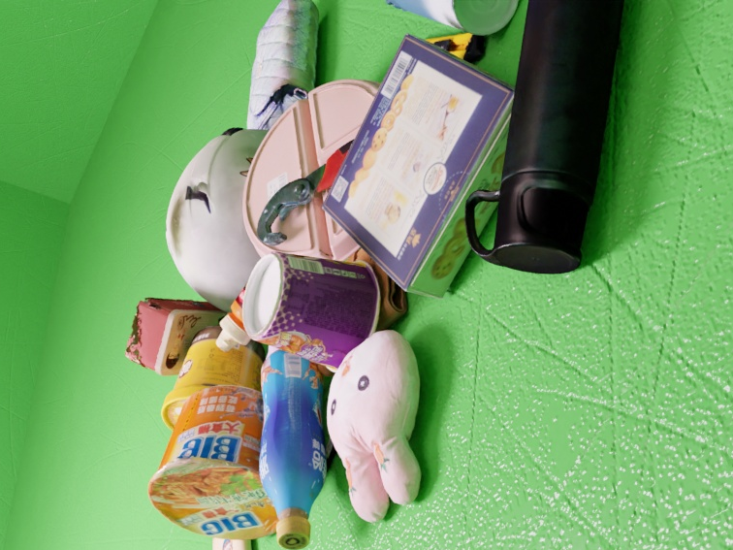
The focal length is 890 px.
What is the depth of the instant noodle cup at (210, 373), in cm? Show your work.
Opposite edges: (162, 405), (262, 361)
True span: about 13.2 cm
Apparent span = sqrt((262 - 162)^2 + (405 - 361)^2) = 109 px
Depth = focal length * true span / apparent span = 890 * 13.2 / 109 = 107.8 cm
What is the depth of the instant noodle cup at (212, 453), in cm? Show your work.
Opposite edges: (214, 385), (214, 538)
True span: about 16.1 cm
Apparent span = 538 - 385 = 153 px
Depth = focal length * true span / apparent span = 890 * 16.1 / 153 = 93.7 cm
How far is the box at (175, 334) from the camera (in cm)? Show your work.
Opposite edges: (135, 314), (225, 314)
True span: about 11.8 cm
Apparent span = 225 - 135 = 90 px
Depth = focal length * true span / apparent span = 890 * 11.8 / 90 = 116.7 cm
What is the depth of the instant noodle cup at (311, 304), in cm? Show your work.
Opposite edges: (242, 307), (380, 307)
True span: about 13.1 cm
Apparent span = 380 - 242 = 138 px
Depth = focal length * true span / apparent span = 890 * 13.1 / 138 = 84.5 cm
